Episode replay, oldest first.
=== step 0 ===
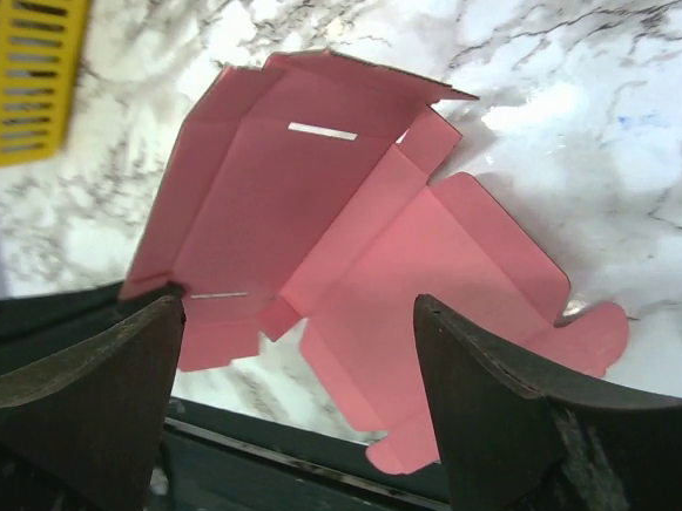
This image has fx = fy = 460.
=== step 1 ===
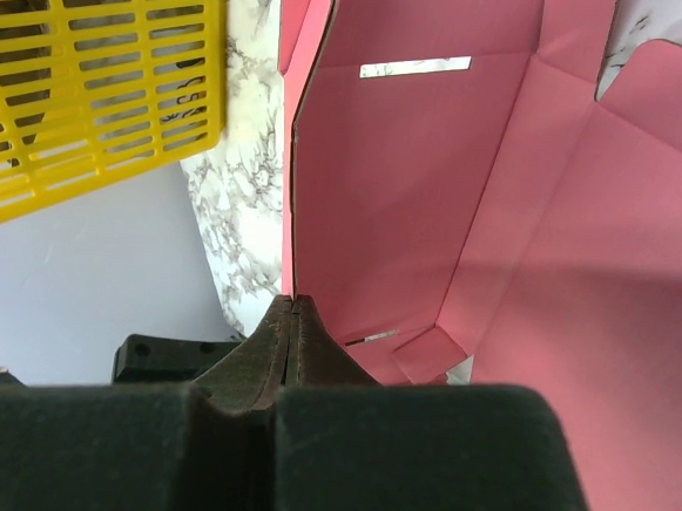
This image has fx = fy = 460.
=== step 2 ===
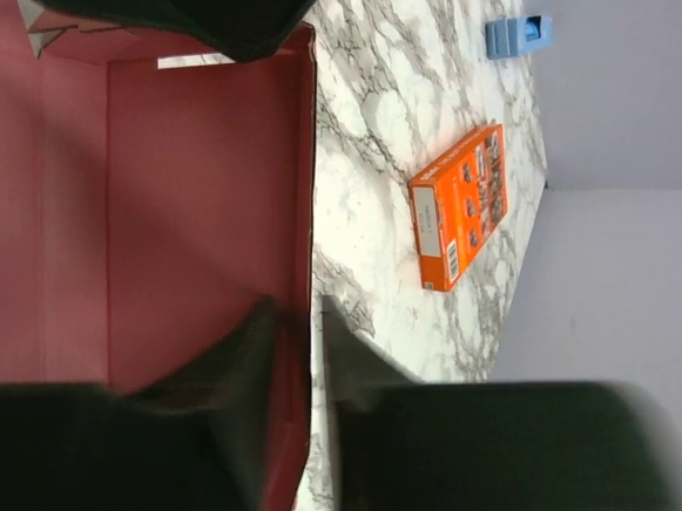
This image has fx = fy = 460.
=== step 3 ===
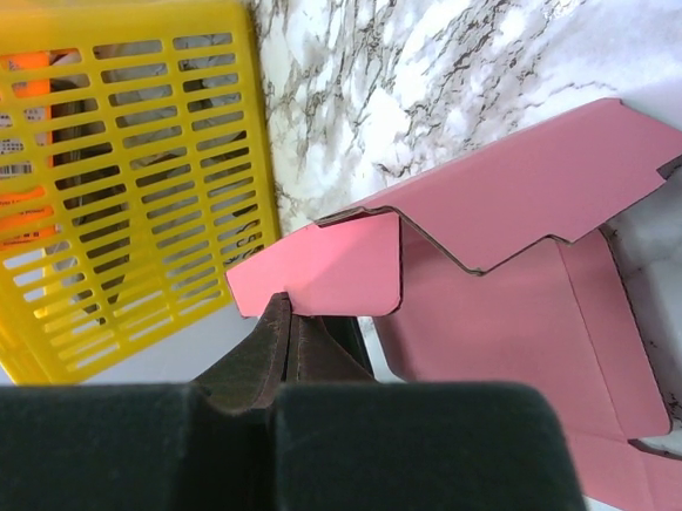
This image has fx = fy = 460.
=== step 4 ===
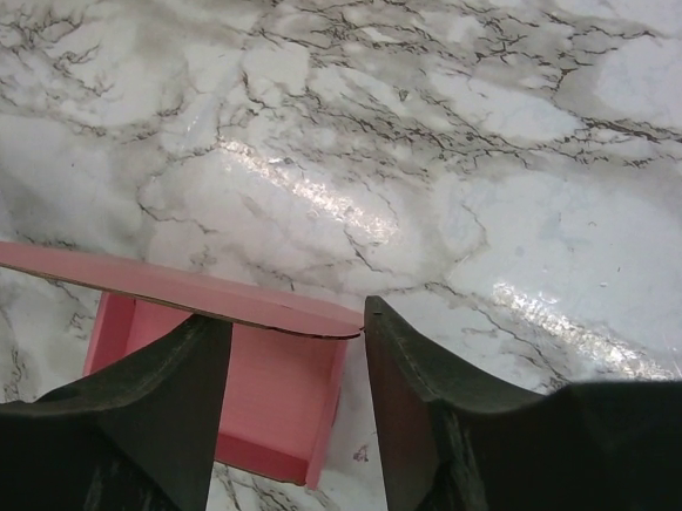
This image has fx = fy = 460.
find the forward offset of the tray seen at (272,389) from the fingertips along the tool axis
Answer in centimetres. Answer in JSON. {"value_cm": 1.5}
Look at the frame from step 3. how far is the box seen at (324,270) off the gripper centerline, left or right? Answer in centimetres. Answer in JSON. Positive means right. {"right_cm": 0.9}
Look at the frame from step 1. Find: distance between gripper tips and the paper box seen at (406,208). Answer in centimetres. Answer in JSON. {"value_cm": 5.0}
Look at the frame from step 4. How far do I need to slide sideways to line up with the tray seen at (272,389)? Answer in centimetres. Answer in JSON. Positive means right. {"right_cm": -1.6}
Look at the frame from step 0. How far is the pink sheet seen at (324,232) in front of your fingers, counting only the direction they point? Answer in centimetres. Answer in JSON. {"value_cm": 8.7}
